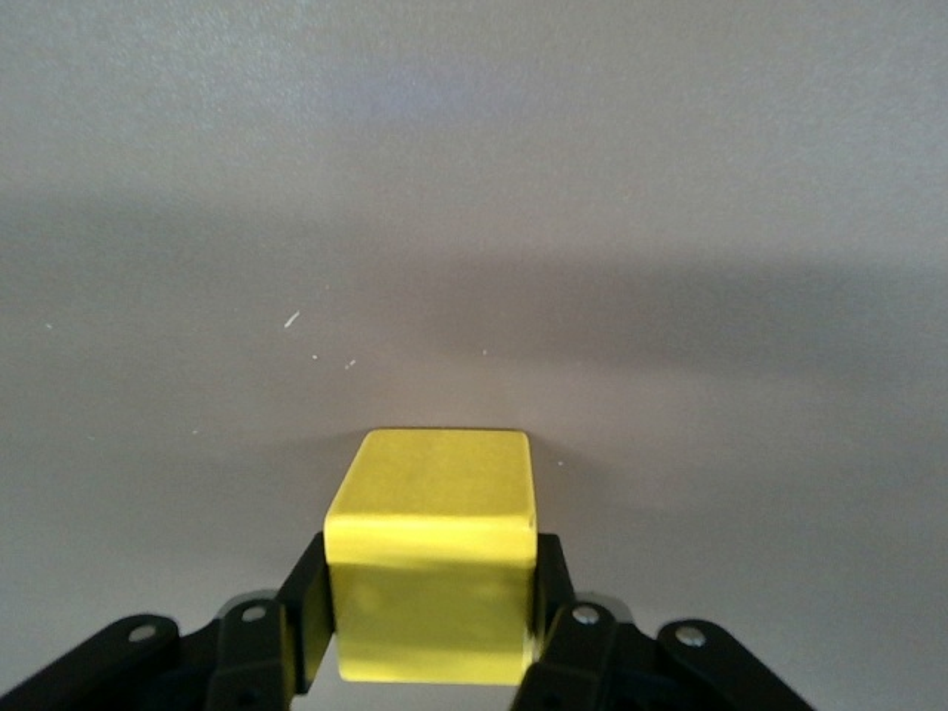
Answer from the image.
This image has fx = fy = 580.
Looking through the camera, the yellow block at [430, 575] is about 13 cm away.
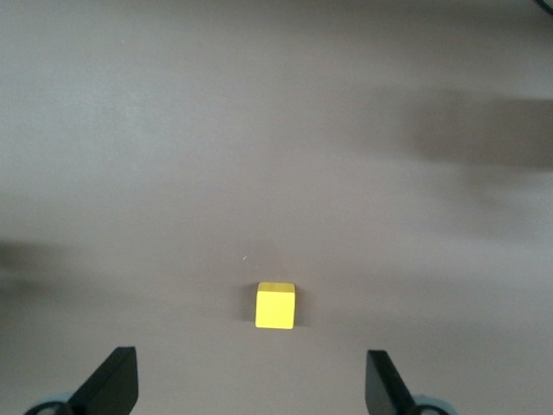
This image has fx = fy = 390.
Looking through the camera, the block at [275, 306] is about 51 cm away.
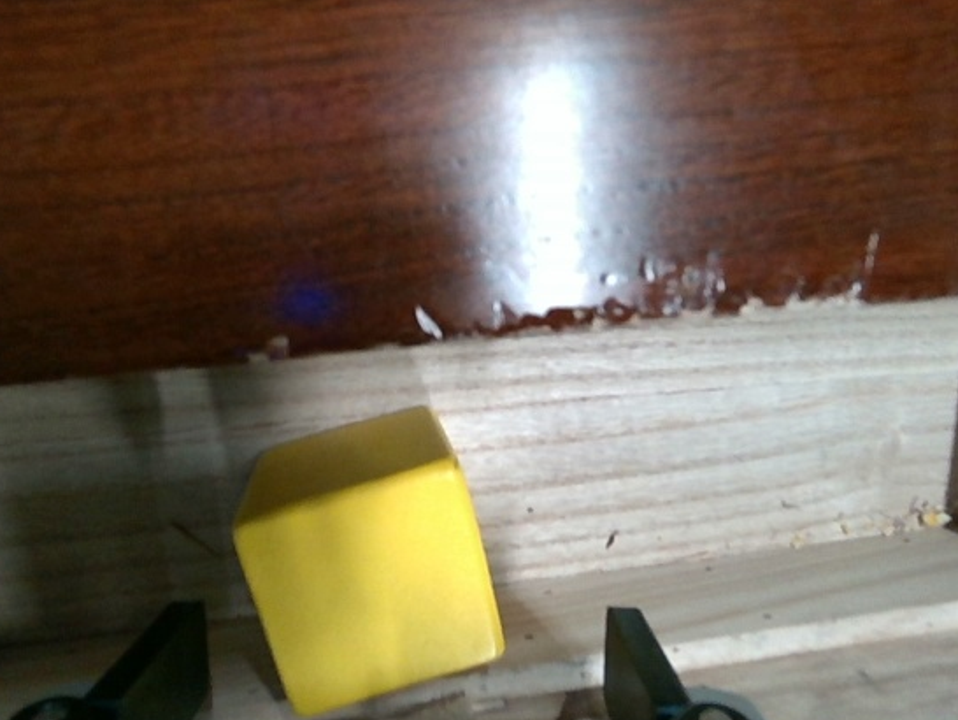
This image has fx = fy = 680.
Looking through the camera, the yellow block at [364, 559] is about 14 cm away.
